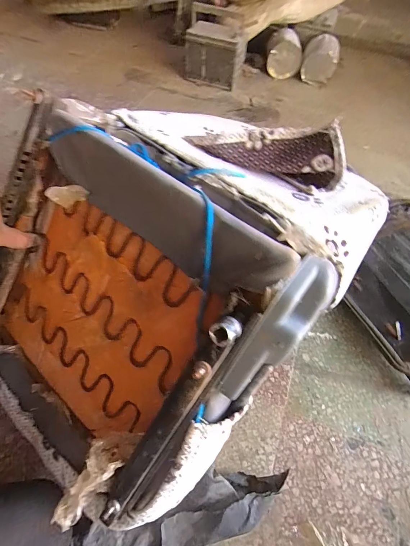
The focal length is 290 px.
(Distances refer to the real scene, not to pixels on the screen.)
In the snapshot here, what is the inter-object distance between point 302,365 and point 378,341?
0.596ft

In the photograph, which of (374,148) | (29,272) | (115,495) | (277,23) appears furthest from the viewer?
(277,23)

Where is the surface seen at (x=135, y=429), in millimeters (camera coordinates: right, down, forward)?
(-95, 214, 394)

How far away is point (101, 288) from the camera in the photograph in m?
0.416

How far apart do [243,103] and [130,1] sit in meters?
0.845

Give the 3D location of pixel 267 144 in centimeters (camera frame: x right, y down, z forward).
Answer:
(10.7, -22.0, 49.6)

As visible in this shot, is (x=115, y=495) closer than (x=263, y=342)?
No

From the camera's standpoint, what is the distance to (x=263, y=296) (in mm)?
271

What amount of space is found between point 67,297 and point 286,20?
1.522m

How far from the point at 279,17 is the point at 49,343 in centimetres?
153.2

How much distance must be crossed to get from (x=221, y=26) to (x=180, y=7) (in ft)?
1.139

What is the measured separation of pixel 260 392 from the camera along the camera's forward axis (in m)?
0.614

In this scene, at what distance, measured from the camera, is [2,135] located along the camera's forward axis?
103.1 cm

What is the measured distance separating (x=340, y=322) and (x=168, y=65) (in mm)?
1387

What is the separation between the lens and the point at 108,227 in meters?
0.401

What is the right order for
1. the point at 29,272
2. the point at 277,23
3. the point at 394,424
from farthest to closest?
the point at 277,23, the point at 394,424, the point at 29,272

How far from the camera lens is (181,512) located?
0.475 meters

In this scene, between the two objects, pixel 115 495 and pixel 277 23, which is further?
pixel 277 23

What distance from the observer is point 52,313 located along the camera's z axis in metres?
0.471

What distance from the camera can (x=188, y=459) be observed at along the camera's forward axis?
0.329m

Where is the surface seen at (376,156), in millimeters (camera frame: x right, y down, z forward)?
(644, -436, 1082)

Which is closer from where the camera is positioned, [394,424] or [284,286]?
[284,286]

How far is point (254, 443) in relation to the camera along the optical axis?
562 millimetres
